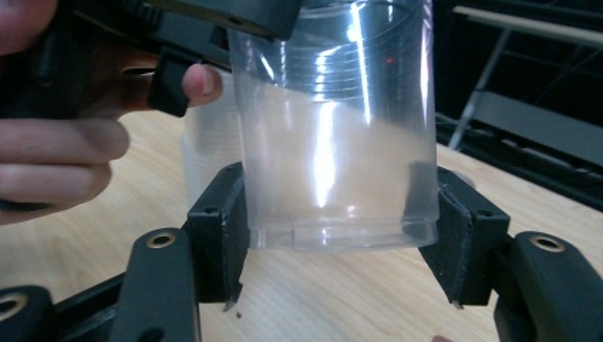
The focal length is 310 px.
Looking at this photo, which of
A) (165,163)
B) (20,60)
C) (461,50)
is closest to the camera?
(20,60)

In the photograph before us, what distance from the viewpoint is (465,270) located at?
7.3cm

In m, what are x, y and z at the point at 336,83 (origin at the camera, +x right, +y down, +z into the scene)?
(0.008, -0.019, 0.069)

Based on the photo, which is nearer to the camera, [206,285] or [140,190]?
[206,285]

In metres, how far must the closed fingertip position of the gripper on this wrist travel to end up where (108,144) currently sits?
0.091

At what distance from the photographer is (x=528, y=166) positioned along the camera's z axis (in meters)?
1.717

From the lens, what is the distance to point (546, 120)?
4.506ft

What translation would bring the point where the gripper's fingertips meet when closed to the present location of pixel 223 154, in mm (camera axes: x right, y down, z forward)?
(-66, -18, 119)

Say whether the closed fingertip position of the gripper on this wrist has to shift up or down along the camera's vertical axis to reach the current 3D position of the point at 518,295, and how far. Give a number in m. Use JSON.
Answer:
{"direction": "down", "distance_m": 0.019}

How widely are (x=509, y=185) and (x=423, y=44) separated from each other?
1.452ft

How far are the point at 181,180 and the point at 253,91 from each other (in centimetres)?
30.0

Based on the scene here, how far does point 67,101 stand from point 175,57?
0.154 ft

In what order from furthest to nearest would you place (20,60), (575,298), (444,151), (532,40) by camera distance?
(532,40) → (444,151) → (20,60) → (575,298)

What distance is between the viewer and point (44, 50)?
0.102 metres

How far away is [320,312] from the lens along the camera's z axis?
0.239 m

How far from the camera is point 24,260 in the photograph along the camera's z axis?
0.790ft

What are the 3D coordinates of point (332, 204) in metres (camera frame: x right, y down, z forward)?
(0.007, 0.007, 0.068)

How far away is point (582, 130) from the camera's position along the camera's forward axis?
1.323m

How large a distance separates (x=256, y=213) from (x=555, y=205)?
47.5cm

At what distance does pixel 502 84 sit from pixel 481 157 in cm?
40.1

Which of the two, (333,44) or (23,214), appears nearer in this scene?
(333,44)

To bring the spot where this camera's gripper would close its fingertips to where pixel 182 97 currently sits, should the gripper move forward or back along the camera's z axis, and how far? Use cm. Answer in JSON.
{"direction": "forward", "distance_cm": 3.3}

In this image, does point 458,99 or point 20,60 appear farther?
point 458,99

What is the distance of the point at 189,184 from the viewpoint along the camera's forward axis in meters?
0.253

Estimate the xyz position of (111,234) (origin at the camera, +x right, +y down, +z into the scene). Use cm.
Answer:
(-16.8, 5.6, 27.2)

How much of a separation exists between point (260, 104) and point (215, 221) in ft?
0.094

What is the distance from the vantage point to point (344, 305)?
0.247 metres
